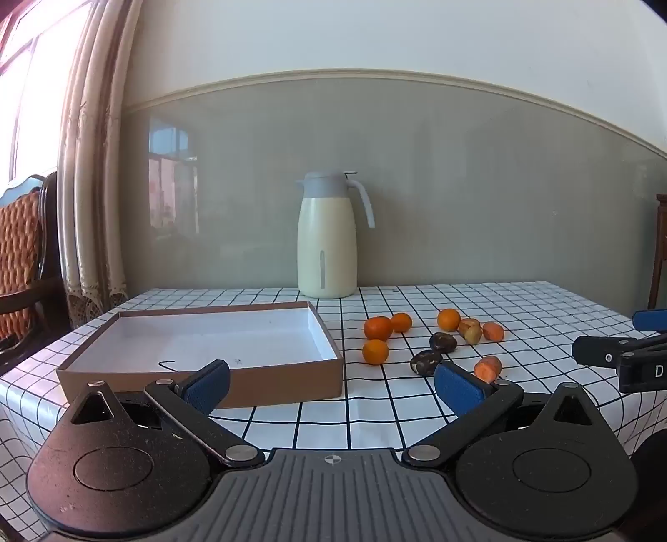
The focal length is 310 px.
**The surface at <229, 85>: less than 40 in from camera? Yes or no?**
Yes.

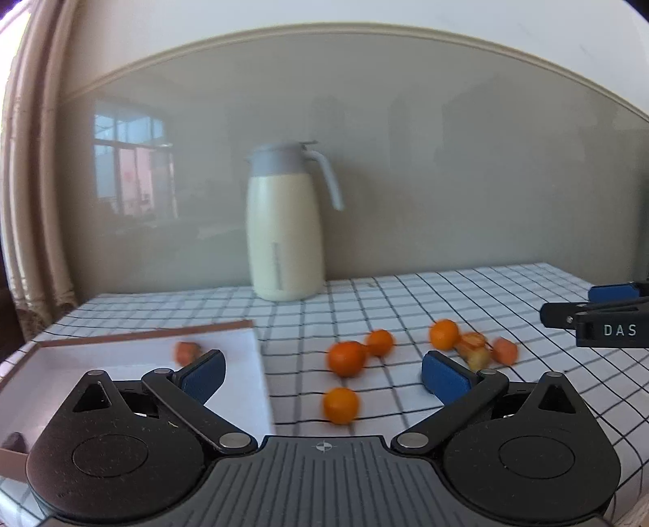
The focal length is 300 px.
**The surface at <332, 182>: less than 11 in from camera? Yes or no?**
No.

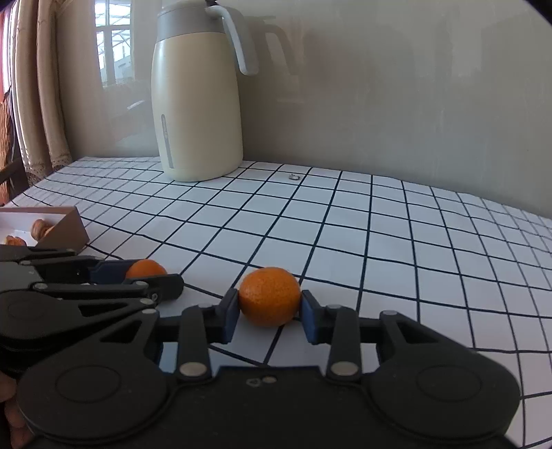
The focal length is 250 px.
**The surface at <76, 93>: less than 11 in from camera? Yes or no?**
No.

